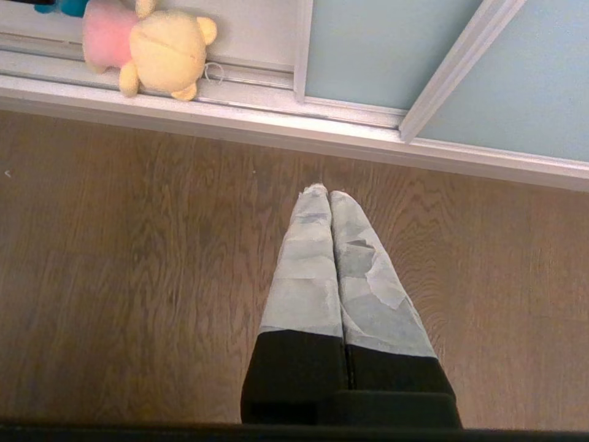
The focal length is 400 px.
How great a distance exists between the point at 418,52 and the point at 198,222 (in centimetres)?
37.7

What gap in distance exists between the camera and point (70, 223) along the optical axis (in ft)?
1.946

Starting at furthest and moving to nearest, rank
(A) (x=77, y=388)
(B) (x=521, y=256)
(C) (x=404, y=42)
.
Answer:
1. (B) (x=521, y=256)
2. (A) (x=77, y=388)
3. (C) (x=404, y=42)

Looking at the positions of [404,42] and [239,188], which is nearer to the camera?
[404,42]

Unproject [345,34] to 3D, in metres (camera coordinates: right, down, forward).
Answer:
(0.054, -0.197, 0.416)

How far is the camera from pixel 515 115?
45.9 cm

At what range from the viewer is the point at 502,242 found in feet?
2.000

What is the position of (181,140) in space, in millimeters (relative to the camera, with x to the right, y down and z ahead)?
(-179, -127, 622)

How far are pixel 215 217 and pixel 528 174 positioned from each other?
48.1cm

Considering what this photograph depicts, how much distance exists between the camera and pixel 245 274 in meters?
0.589

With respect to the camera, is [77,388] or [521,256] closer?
[77,388]

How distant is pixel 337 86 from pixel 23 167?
494 millimetres

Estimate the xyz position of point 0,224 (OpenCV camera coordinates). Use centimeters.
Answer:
(-44.5, 0.6, 58.8)

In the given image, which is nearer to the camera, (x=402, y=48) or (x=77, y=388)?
(x=402, y=48)

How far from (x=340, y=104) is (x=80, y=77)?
382mm

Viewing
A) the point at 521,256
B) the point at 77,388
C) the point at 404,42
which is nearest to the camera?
the point at 404,42

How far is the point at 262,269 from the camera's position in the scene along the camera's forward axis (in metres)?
0.591

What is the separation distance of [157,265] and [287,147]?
0.880 feet

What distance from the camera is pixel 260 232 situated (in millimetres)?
600

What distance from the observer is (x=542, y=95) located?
16.38 inches

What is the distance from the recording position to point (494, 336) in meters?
0.587

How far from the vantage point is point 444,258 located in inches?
23.68

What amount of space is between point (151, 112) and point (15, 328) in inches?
14.58
